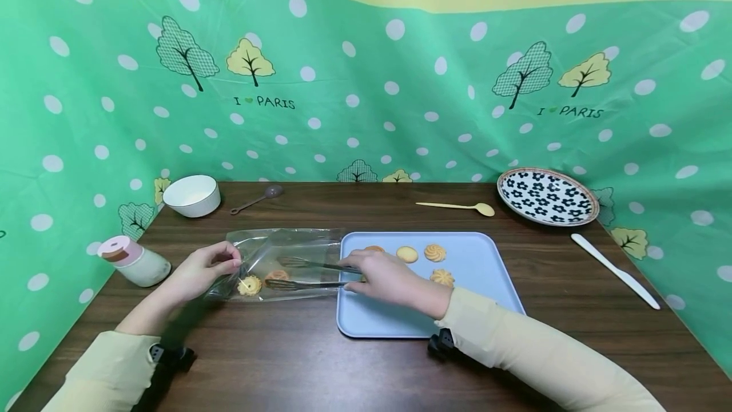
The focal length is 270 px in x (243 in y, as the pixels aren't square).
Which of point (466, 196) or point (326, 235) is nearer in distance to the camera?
point (326, 235)

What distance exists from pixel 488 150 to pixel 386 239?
1.013 ft

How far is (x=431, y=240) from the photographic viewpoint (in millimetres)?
541

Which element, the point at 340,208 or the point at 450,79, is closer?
the point at 450,79

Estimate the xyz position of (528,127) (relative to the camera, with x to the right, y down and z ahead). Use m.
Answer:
(0.366, -0.188, 0.568)

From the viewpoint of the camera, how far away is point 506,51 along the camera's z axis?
44.5cm

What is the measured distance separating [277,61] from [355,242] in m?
0.39

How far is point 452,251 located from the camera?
0.52 m

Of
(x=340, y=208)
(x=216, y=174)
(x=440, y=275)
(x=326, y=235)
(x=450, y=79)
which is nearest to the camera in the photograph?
(x=450, y=79)

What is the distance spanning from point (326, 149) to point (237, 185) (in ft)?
0.88

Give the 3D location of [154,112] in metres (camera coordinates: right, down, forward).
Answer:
(-0.409, -0.211, 0.539)

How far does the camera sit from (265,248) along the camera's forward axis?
51.4 centimetres

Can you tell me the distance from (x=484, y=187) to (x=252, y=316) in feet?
2.00

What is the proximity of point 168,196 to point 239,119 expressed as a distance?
0.815 feet

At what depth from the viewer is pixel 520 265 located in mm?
509

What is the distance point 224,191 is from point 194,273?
33.4 centimetres

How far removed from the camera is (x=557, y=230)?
0.57m

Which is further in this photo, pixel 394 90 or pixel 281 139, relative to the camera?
pixel 281 139

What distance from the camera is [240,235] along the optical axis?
534 mm

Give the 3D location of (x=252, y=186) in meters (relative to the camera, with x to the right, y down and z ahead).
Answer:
(-0.269, -0.059, 0.694)

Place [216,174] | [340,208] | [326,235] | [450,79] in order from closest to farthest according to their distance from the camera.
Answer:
1. [450,79]
2. [326,235]
3. [340,208]
4. [216,174]

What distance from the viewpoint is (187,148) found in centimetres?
62.3

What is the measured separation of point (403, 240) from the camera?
54.7cm
